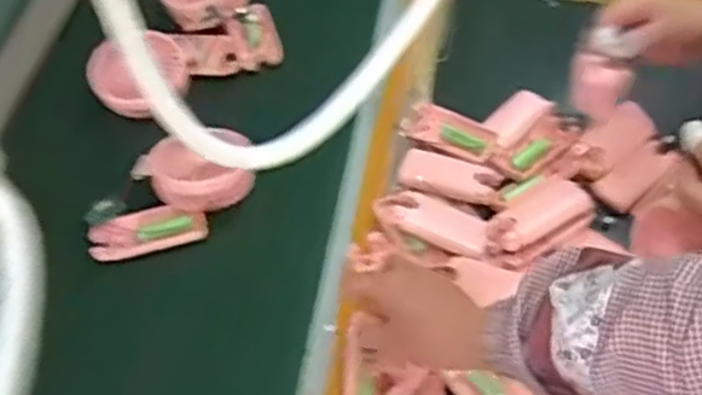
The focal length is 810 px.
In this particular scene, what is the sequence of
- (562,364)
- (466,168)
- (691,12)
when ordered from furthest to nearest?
(466,168) → (691,12) → (562,364)

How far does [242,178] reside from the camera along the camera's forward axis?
2.562ft

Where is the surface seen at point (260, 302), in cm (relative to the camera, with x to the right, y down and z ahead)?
(-8.6, 10.2, 80.3)

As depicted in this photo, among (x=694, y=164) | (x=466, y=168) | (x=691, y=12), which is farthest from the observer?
(x=466, y=168)

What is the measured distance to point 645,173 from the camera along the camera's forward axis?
82.4 cm

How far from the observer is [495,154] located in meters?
0.814

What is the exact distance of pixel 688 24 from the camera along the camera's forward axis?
0.717 m

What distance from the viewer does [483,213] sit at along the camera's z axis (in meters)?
0.792

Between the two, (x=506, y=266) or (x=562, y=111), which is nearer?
(x=506, y=266)

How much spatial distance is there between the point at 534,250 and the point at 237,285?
287mm

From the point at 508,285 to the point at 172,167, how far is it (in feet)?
1.071

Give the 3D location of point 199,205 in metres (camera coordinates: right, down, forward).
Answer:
(-0.140, 0.008, 0.787)

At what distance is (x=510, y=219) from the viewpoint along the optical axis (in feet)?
2.429

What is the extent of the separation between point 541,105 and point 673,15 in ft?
0.601

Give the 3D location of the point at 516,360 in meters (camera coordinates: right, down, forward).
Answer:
(0.100, 0.098, 0.481)

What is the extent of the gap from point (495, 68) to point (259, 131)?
326 mm

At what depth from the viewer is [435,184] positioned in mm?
793

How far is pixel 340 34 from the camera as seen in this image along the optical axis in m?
1.216

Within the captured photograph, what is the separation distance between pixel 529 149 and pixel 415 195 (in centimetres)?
14.5

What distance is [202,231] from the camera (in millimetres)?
790

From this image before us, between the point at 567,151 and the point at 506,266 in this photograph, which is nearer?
the point at 506,266

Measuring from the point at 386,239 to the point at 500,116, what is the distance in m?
0.239
